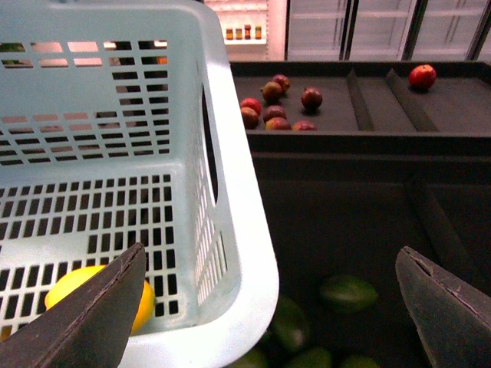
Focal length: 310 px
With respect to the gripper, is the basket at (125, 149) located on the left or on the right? Left
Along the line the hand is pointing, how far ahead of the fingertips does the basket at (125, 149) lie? Approx. 264 millimeters
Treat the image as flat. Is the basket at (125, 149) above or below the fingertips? Above
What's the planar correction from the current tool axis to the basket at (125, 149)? Left 154 millimeters, down 75 millimeters
